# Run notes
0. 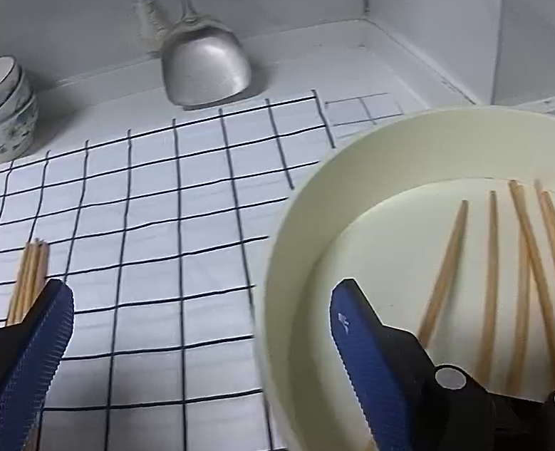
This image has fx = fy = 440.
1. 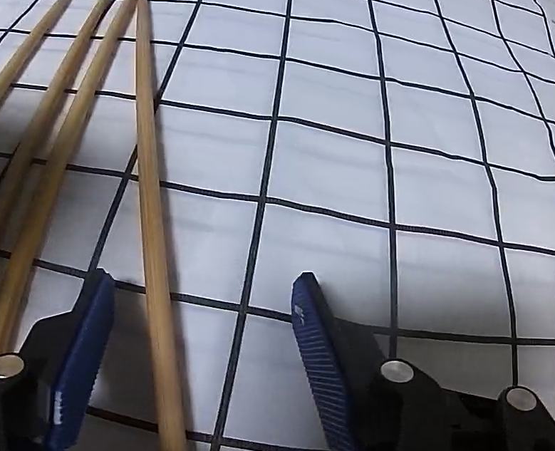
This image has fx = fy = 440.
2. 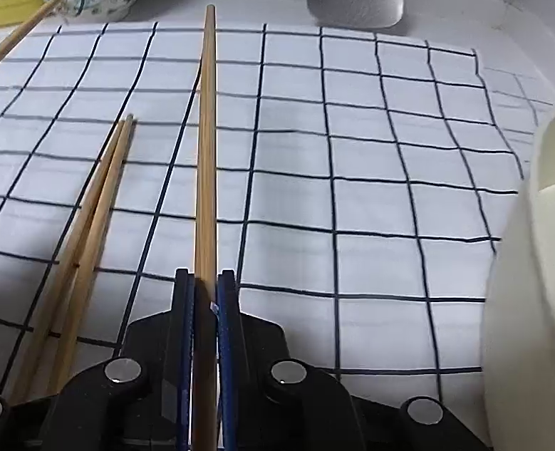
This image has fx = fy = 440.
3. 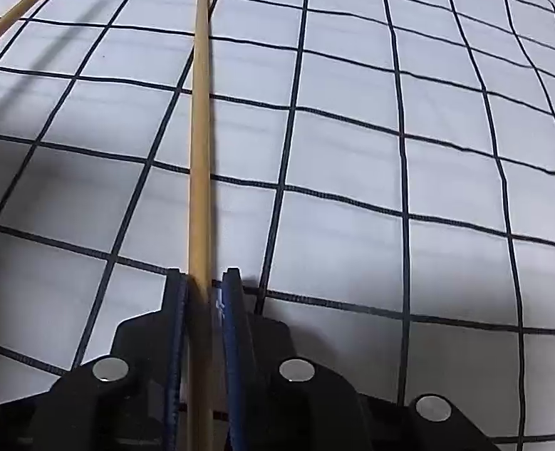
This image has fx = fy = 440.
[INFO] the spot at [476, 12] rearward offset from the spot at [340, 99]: 60 mm
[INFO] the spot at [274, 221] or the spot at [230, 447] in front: The spot at [230, 447]
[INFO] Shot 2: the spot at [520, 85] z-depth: 337 mm
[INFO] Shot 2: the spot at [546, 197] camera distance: 225 mm
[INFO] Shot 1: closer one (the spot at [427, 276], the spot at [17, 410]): The spot at [17, 410]
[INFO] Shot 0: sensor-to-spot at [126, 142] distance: 406 mm
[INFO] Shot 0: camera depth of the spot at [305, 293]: 254 mm
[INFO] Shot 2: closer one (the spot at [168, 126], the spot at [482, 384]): The spot at [482, 384]
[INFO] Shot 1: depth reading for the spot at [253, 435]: 107 mm
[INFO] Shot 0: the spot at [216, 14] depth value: 482 mm
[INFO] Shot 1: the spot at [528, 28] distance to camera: 245 mm
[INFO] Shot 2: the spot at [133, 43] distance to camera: 323 mm
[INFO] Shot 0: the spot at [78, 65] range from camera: 482 mm
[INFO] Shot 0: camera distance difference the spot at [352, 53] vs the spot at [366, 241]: 248 mm
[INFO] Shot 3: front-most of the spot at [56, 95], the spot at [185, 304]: The spot at [185, 304]
